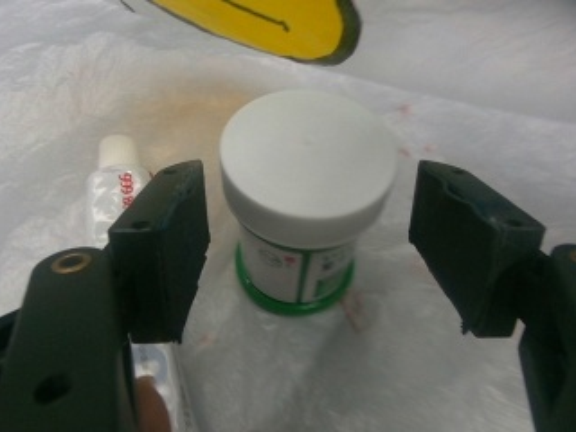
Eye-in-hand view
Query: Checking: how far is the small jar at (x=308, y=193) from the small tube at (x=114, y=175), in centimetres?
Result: 7.4
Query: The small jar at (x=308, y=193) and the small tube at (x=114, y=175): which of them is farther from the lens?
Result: small tube
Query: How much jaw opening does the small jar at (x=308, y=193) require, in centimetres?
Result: 3.3
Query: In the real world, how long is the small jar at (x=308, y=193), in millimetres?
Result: 63
